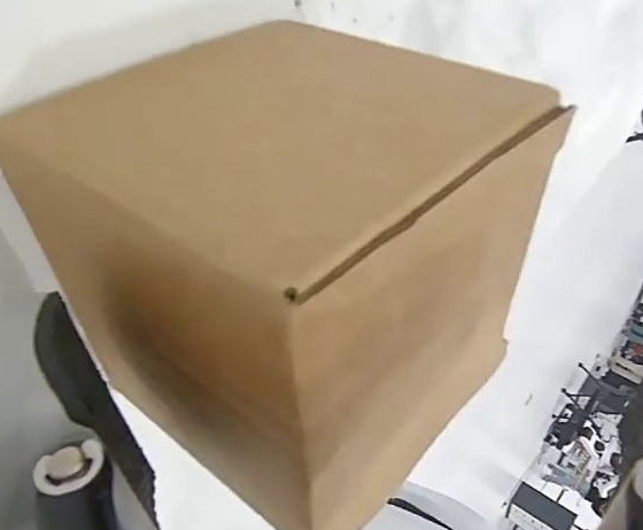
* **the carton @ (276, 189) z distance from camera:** 8.5 cm
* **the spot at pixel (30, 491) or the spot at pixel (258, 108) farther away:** the spot at pixel (258, 108)
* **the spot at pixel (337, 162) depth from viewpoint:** 9.1 cm
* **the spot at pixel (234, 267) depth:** 7.2 cm
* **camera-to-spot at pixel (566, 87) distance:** 33.3 cm
